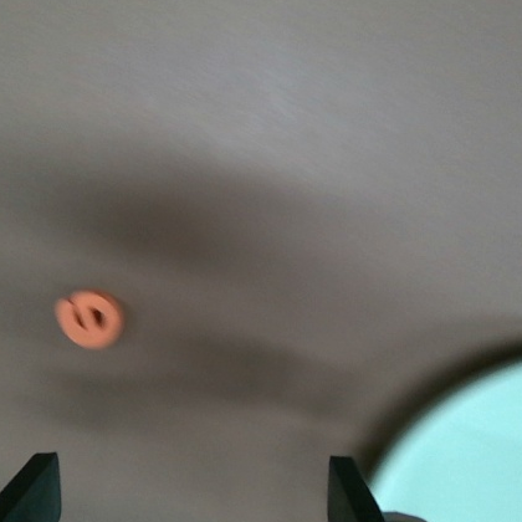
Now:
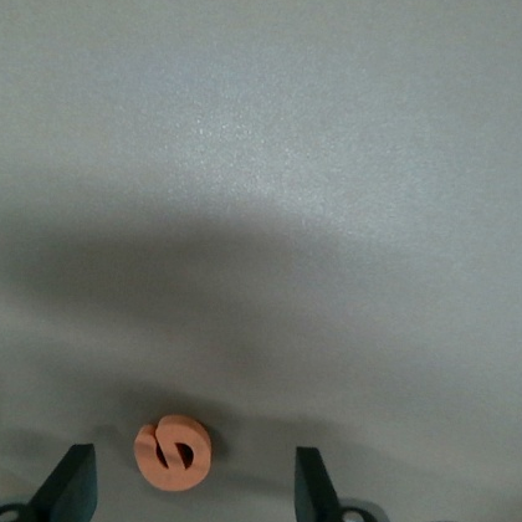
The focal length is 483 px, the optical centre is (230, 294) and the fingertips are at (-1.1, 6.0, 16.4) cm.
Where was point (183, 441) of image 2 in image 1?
[96, 307]
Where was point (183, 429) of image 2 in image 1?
[97, 299]
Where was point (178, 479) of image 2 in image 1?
[90, 336]
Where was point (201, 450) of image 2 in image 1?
[111, 315]
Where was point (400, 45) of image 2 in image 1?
out of view
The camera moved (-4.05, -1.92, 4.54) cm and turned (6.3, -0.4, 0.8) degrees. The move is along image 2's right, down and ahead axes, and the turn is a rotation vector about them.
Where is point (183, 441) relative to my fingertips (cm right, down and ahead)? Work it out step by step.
Match in image 1: (96, 307)
Lens distortion: small
Without the rotation = (96, 307) rotated by (-6.3, 0.4, -0.8) degrees = (99, 362)
Shift in x = 99 - 183 = -84 px
Pixels from centre = 99 - 230 = -131 px
Depth = (focal length * move right - pixels from centre * move ahead) / shift = (483 * (-4.05) - (-131) * 4.54) / (-84) = (-1956.15 - (-594.74)) / (-84) = -1361.41 / (-84) = 16.2 cm
Right of the camera = (x - centre x) * depth / focal length = (183 - 230) * 16.2 / 483 = -1.6 cm
Down from the camera = (y - centre y) * depth / focal length = (441 - 294) * 16.2 / 483 = 4.9 cm
From the fingertips = (right, down, depth) - fingertips = (-1.6, 4.9, 16.2) - (-1.1, 6.0, 16.4) = (-0.5, -1.1, -0.2) cm
Between the fingers? maybe
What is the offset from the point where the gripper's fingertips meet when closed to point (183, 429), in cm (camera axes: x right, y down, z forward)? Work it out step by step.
Match in image 1: (97, 299)
Lens distortion: small
Without the rotation = (97, 299) rotated by (-6.3, 0.4, -0.8) degrees = (100, 354)
Shift in x = 100 - 183 = -83 px
Pixels from centre = 100 - 230 = -130 px
Depth = (focal length * move right - pixels from centre * move ahead) / shift = (483 * (-4.05) - (-130) * 4.54) / (-83) = (-1956.15 - (-590.2)) / (-83) = -1365.95 / (-83) = 16.5 cm
Right of the camera = (x - centre x) * depth / focal length = (183 - 230) * 16.5 / 483 = -1.6 cm
Down from the camera = (y - centre y) * depth / focal length = (429 - 294) * 16.5 / 483 = 4.6 cm
From the fingertips = (right, down, depth) - fingertips = (-1.6, 4.6, 16.5) - (-1.1, 6.0, 16.4) = (-0.5, -1.4, 0.1) cm
Between the fingers? maybe
